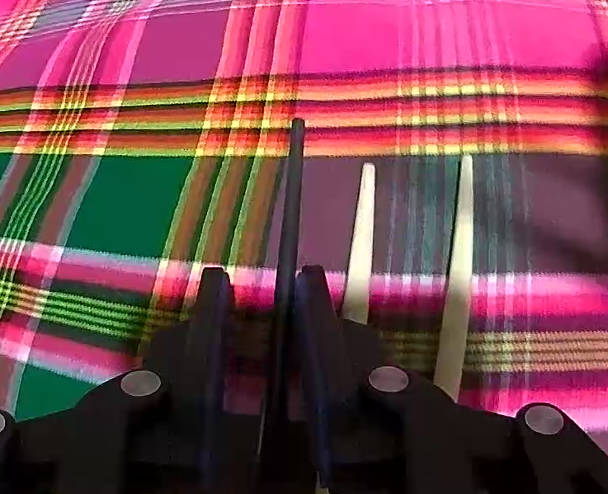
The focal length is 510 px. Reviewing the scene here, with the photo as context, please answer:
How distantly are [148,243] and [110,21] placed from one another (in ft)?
0.36

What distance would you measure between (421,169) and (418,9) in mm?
67

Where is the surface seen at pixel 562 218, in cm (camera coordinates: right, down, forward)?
(7.0, -0.5, 12.5)

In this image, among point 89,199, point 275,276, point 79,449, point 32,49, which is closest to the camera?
point 79,449

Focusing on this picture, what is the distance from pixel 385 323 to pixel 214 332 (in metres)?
0.05

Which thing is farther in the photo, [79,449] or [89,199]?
[89,199]

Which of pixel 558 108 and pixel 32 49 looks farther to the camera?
pixel 32 49

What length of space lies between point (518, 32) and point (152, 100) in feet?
0.43

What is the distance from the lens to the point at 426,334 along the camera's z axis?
0.12 metres

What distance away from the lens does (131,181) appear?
0.513 feet

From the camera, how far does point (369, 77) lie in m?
0.15

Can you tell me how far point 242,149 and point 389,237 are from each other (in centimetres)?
5.4

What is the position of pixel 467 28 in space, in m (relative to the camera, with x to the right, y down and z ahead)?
(0.057, -0.072, 0.155)

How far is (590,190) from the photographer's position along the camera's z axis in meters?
0.13

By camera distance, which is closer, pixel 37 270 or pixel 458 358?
pixel 458 358

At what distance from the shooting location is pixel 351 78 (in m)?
0.16

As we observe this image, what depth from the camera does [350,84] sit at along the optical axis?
0.15 m

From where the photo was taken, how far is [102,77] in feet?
0.58

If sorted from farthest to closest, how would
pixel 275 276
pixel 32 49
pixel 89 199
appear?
pixel 32 49 → pixel 89 199 → pixel 275 276

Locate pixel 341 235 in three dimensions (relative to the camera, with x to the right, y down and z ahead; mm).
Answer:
(10, -3, 135)

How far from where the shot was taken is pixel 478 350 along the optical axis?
117 mm

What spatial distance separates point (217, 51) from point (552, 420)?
0.16 metres

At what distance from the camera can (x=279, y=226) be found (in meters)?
0.14
